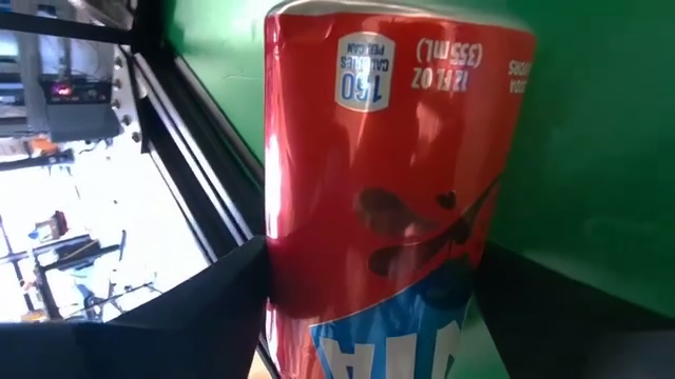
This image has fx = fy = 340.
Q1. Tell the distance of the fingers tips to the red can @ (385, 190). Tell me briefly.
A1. The separation between the fingertips and the red can @ (385, 190) measures 4.5 cm.

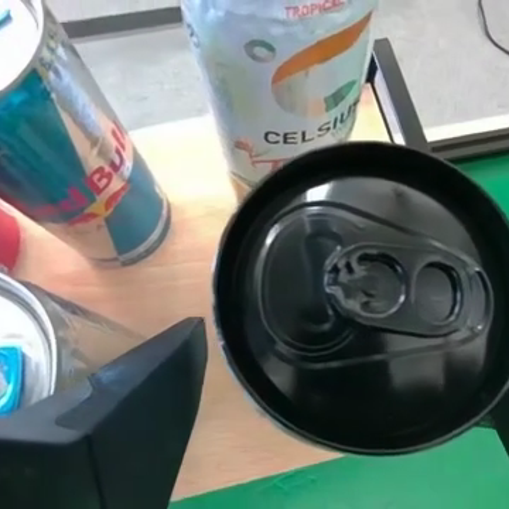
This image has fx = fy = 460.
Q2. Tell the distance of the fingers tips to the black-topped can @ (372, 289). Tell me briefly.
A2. The separation between the fingertips and the black-topped can @ (372, 289) measures 2.7 cm.

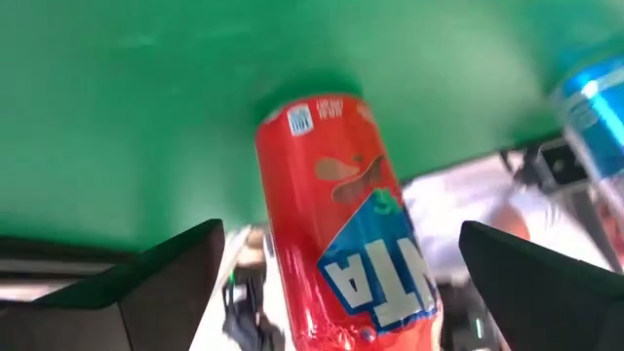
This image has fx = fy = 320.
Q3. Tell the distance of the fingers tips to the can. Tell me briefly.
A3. The separation between the fingertips and the can measures 1.7 cm.

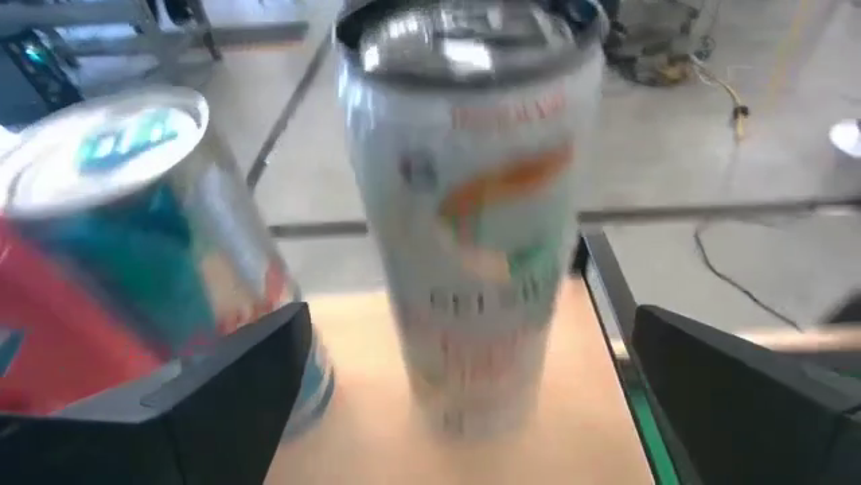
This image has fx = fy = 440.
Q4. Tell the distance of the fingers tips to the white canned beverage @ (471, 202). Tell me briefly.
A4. The separation between the fingertips and the white canned beverage @ (471, 202) measures 3.6 cm.

